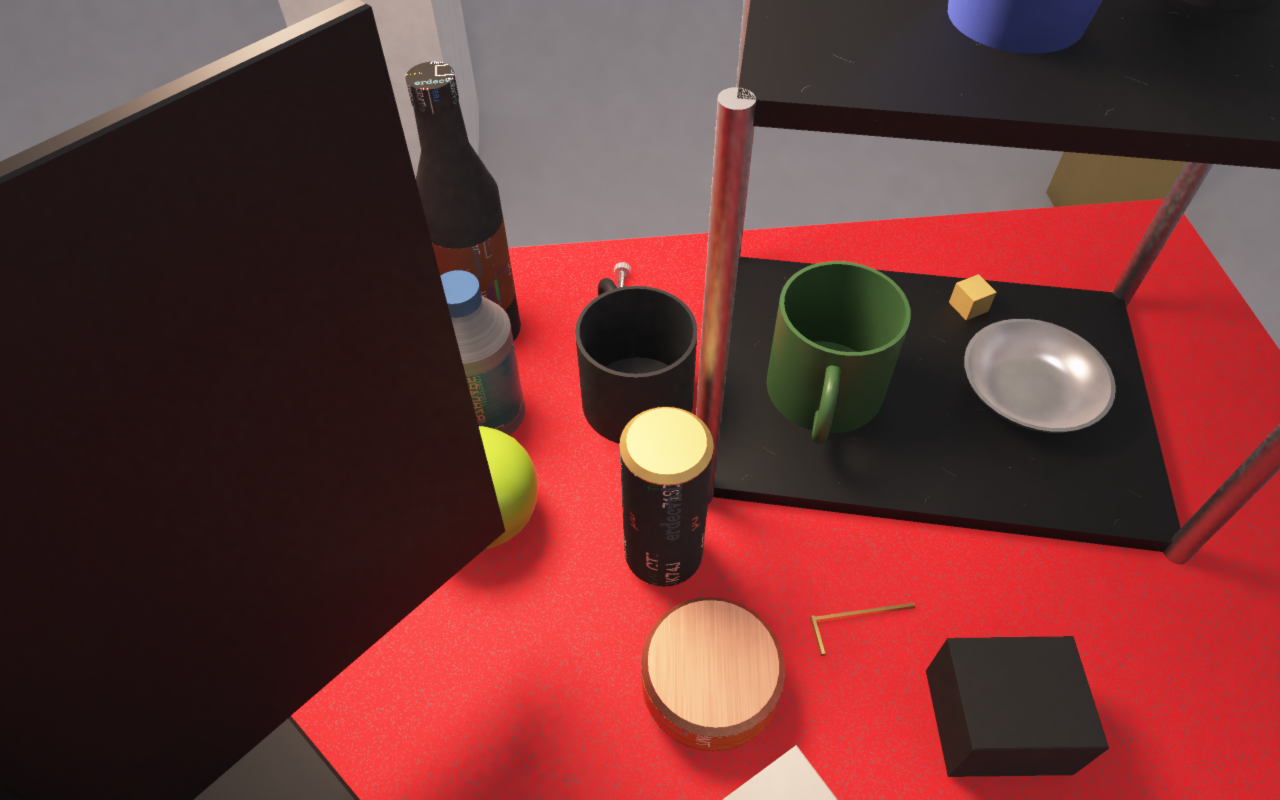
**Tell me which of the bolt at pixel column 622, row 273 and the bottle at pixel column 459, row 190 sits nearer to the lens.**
the bottle

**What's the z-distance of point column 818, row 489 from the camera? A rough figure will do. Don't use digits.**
sixty-three centimetres

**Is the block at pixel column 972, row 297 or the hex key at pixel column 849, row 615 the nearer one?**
the hex key

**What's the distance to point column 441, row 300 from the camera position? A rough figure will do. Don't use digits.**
thirty-seven centimetres

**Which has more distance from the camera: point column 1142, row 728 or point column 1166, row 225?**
point column 1166, row 225

